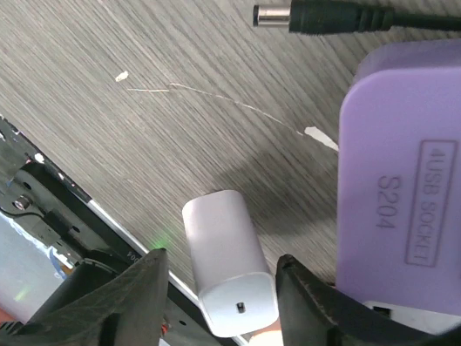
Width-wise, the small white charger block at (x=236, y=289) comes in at 2.6 cm.
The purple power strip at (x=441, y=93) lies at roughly 7.0 cm from the camera.
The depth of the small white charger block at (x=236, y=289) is 13.3 cm.
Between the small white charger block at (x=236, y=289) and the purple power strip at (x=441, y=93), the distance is 8.8 cm.
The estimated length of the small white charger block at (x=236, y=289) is 5.6 cm.
